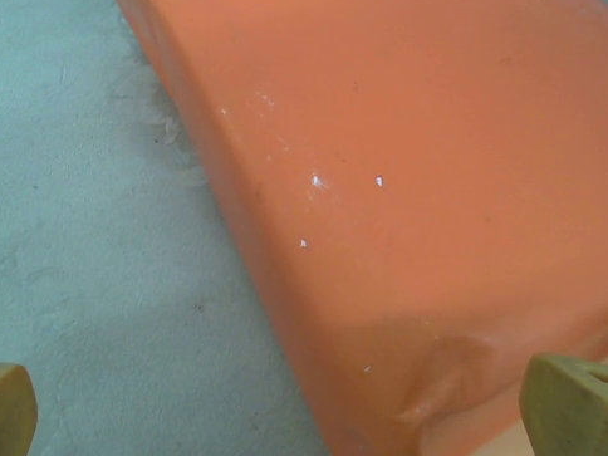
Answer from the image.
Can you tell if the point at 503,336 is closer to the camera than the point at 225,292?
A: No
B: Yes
B
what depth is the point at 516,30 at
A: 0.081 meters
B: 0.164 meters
B
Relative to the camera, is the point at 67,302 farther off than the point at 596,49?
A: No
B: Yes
B
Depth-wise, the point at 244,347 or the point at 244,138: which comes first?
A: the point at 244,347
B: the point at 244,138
B
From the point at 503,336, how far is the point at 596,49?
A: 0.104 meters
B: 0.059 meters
A
